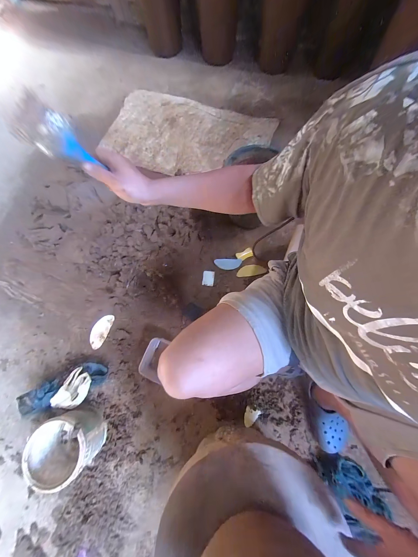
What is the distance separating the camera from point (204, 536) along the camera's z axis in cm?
40.6

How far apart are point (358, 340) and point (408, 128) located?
0.719ft

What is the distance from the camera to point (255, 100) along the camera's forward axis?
1043 millimetres

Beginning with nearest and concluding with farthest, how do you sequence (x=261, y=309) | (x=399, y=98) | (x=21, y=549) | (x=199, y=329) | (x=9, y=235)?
(x=399, y=98) → (x=199, y=329) → (x=261, y=309) → (x=21, y=549) → (x=9, y=235)

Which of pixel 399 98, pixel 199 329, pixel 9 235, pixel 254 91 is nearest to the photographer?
pixel 399 98

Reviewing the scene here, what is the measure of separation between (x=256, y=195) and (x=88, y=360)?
82.3cm

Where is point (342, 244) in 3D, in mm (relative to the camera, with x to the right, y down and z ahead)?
(151, -38, 221)

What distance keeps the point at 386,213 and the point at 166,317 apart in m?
0.727

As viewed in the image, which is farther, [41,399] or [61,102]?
[61,102]

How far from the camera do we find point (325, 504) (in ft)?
1.318

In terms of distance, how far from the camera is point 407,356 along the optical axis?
193 millimetres

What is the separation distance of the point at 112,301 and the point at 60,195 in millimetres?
471

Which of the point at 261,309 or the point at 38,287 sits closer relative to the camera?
the point at 261,309

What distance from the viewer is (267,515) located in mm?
351

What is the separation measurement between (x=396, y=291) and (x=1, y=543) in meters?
1.241

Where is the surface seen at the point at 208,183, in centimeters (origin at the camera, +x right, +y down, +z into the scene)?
(-0.1, -20.2, 41.3)

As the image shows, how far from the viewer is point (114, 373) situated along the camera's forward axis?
733 mm

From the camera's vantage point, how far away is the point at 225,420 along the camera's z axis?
66.2 centimetres

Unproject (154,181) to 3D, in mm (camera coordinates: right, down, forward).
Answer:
(-113, -199, 399)

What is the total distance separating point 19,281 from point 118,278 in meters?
0.470

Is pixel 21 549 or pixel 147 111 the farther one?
pixel 147 111

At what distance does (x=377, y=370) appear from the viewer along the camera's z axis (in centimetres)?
23.7

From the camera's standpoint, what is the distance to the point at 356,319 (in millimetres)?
229
